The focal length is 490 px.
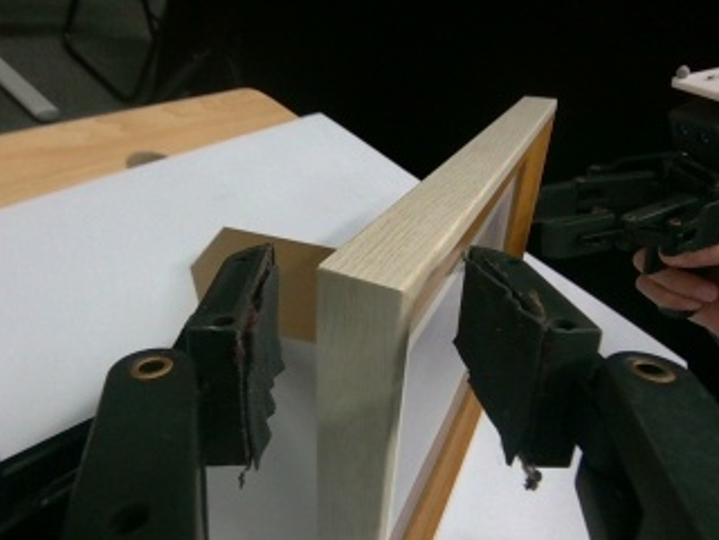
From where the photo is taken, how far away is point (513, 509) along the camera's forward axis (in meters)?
0.304

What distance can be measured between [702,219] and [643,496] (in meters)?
0.282

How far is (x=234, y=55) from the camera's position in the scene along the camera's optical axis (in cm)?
151.7

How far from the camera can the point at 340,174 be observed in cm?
52.1

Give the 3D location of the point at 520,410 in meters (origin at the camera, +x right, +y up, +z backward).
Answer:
(0.026, -0.023, -0.080)

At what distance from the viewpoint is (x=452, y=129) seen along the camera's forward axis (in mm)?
1089

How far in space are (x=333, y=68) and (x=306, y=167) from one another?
0.882 meters

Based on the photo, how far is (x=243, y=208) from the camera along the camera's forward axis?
405mm

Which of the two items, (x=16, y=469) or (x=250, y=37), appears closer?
(x=16, y=469)

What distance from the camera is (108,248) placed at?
1.017ft

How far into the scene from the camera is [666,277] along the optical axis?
343mm

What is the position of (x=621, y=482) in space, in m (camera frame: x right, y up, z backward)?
(0.035, -0.028, -0.067)

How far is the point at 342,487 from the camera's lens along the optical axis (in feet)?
0.343

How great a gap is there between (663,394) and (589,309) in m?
0.510

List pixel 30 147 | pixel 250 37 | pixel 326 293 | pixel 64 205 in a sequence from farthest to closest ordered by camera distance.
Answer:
pixel 250 37 → pixel 30 147 → pixel 64 205 → pixel 326 293

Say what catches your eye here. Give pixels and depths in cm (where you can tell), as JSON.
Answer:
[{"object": "bench", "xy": [52, 280], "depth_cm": 27.5}, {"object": "brown stand", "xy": [299, 280]}]

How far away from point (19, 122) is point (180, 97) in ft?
1.523

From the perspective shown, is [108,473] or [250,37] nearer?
[108,473]
